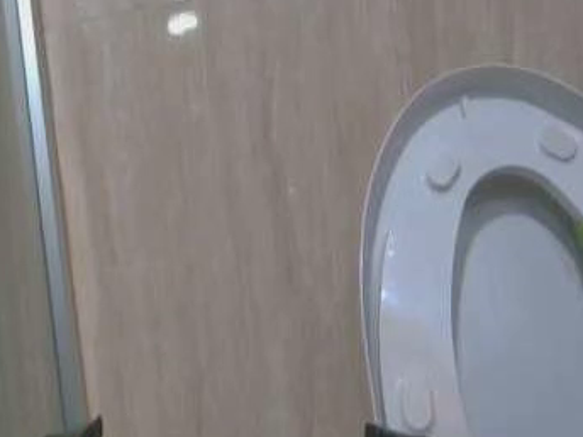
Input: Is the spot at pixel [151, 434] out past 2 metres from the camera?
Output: No
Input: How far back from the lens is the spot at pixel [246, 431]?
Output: The depth is 0.879 metres.
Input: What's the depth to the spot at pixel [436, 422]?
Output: Depth: 0.573 metres.
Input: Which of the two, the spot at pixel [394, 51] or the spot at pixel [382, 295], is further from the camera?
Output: the spot at pixel [394, 51]
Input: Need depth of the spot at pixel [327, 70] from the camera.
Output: About 0.955 metres from the camera.
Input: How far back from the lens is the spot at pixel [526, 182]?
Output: Depth: 0.700 metres.
